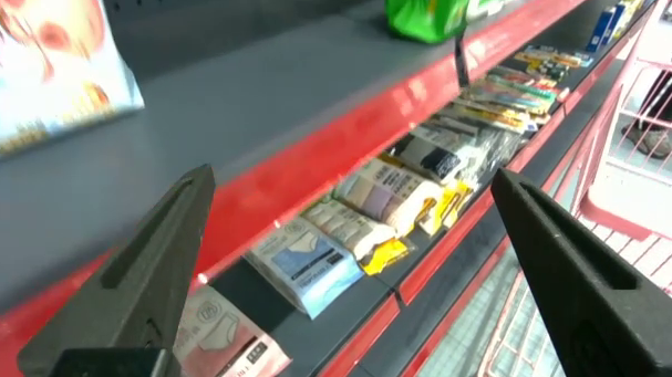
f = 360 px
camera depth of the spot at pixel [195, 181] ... 12.0 cm
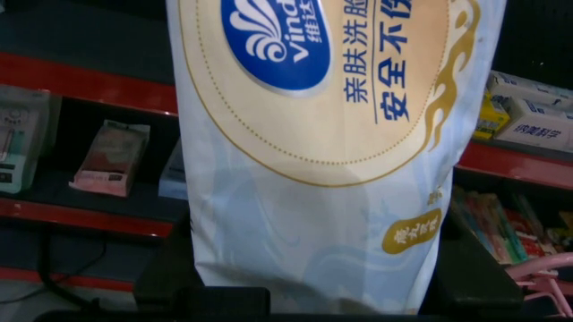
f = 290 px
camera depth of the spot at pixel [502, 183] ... 89.1 cm
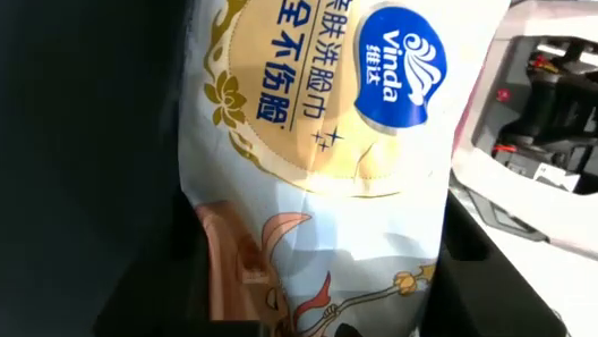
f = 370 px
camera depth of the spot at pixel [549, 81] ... 83.4 cm
